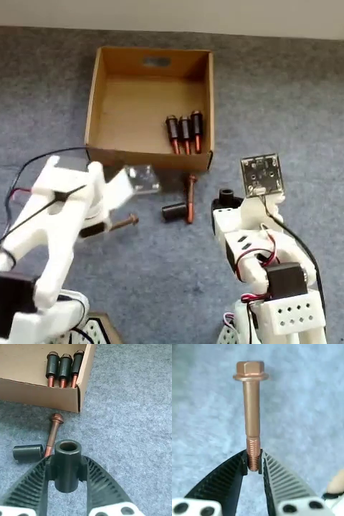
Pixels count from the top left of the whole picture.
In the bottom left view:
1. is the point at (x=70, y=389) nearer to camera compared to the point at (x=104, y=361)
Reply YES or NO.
YES
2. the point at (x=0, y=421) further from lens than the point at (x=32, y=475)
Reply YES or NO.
YES
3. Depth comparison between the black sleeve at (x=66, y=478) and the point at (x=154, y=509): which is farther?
point at (x=154, y=509)
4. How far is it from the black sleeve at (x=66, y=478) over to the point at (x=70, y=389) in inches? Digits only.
4.1
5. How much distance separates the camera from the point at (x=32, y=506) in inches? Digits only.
3.1
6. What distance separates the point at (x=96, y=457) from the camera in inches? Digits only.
8.5
